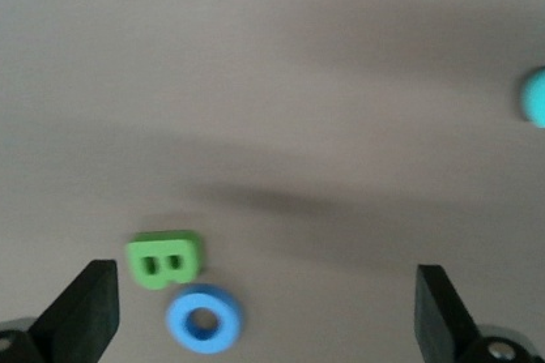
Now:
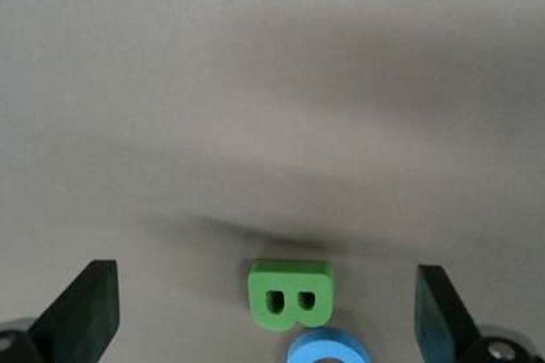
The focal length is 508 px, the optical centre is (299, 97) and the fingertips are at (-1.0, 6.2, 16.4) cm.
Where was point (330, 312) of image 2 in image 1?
[195, 271]
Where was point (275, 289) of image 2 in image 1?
[148, 255]
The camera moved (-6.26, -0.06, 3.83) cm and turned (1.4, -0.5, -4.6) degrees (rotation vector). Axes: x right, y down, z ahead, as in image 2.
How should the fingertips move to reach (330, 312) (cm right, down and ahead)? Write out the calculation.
Match in image 1: (195, 271)
Lens distortion: small
Corrected for the turn = (195, 271) rotated by (-1.4, 0.5, 4.6) degrees = (185, 276)
Parallax in x = 185 − 330 = -145 px
Pixels from centre = 185 − 299 = -114 px
Depth = (focal length × move right − pixels from centre × move ahead) / parallax = (508 × (-6.26) − (-114) × 3.83) / (-145) = (-3180.08 − (-436.62)) / (-145) = -2743.46 / (-145) = 18.9 cm
Right of the camera = (x − centre x) × depth / focal length = (330 − 299) × 18.9 / 508 = 1.2 cm
Down from the camera = (y − centre y) × depth / focal length = (312 − 97) × 18.9 / 508 = 8.0 cm
Offset = (right, down, depth) − fingertips = (1.2, 8.0, 18.9) − (-1.0, 6.2, 16.4) = (2.2, 1.8, 2.5) cm
Would closing now pinch that exact spot? no
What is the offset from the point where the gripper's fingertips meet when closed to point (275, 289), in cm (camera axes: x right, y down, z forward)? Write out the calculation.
Match in image 1: (148, 255)
Lens distortion: small
Corrected for the turn = (148, 255) rotated by (-1.4, 0.5, 4.6) degrees = (139, 256)
Parallax in x = 139 − 275 = -136 px
Pixels from centre = 139 − 299 = -160 px
Depth = (focal length × move right − pixels from centre × move ahead) / parallax = (508 × (-6.26) − (-160) × 3.83) / (-136) = (-3180.08 − (-612.8)) / (-136) = -2567.28 / (-136) = 18.9 cm
Right of the camera = (x − centre x) × depth / focal length = (275 − 299) × 18.9 / 508 = -0.9 cm
Down from the camera = (y − centre y) × depth / focal length = (289 − 97) × 18.9 / 508 = 7.1 cm
Offset = (right, down, depth) − fingertips = (-0.9, 7.1, 18.9) − (-1.0, 6.2, 16.4) = (0.1, 0.9, 2.5) cm
Would closing now pinch that exact spot? no
